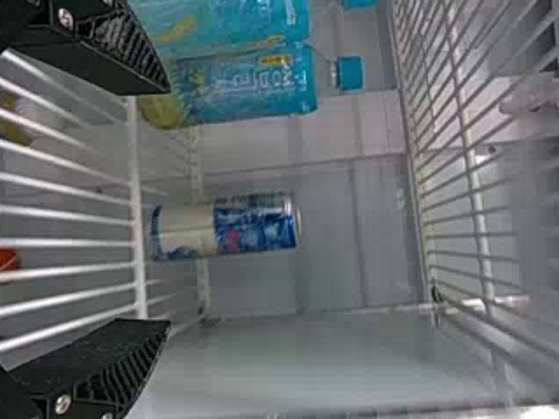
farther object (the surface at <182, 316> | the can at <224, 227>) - The surface at <182, 316>
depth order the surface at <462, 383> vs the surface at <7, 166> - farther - The surface at <7, 166>
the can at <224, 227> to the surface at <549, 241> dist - 0.393 m
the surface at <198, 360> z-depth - 0.303 m
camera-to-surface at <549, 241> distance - 0.437 m
